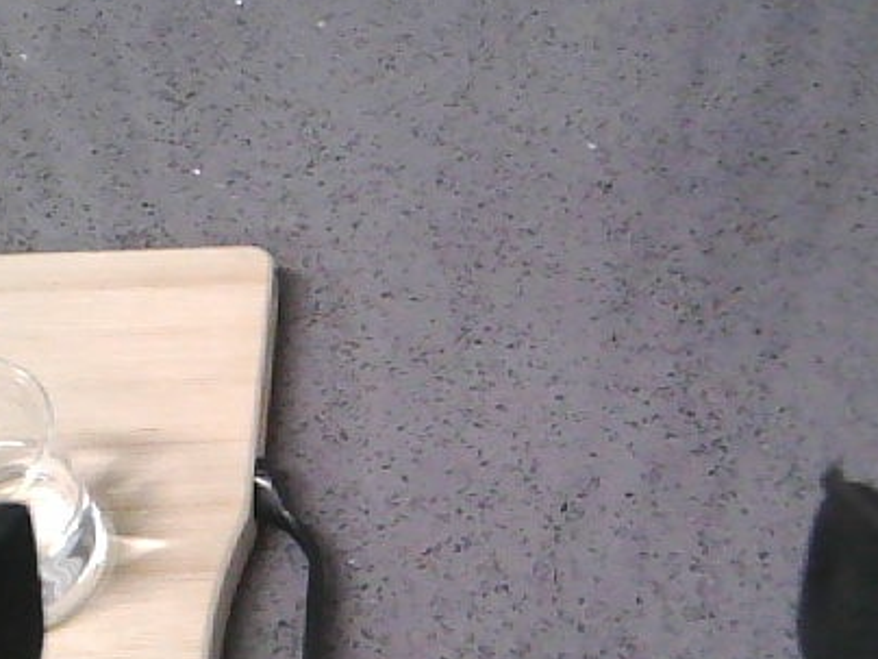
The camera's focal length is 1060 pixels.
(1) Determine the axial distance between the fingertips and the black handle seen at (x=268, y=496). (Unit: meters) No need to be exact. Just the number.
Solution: 0.17
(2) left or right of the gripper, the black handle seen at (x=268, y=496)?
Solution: left
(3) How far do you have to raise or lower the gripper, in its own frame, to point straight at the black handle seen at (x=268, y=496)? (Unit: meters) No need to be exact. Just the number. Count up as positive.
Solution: -0.10
